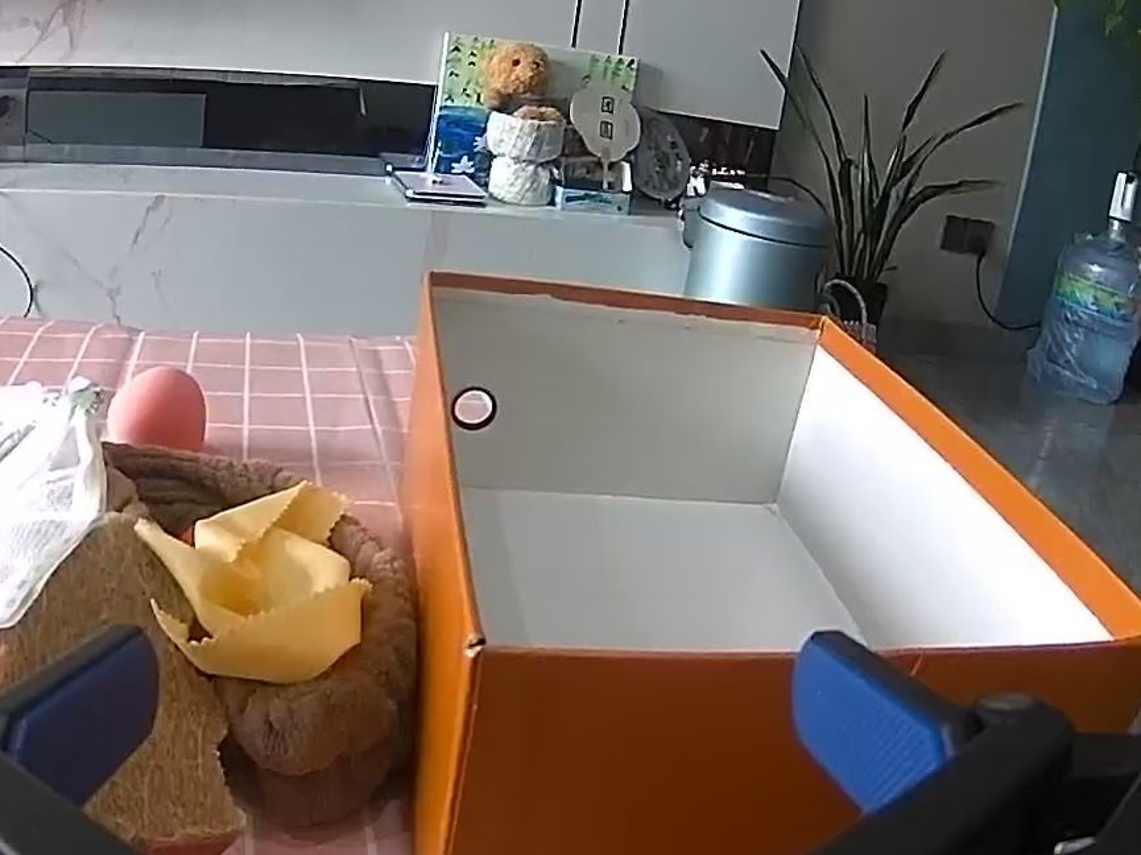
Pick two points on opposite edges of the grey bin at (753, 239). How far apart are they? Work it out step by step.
True size ≈ 24.1 cm
Opposite edges: (684, 239), (823, 253)
Apparent size = √((823 − 684)² + (253 − 239)²) = 140 px
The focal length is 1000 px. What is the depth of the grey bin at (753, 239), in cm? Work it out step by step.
Depth = focal length × true size ÷ apparent size = 1000 × 24.1 ÷ 140 = 172.1 cm
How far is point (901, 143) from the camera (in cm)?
194.7
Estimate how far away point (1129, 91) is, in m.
2.084
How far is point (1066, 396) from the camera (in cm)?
213.2
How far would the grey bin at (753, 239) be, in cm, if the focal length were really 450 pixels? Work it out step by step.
Depth = focal length × true size ÷ apparent size = 450 × 24.1 ÷ 140 = 77.5 cm
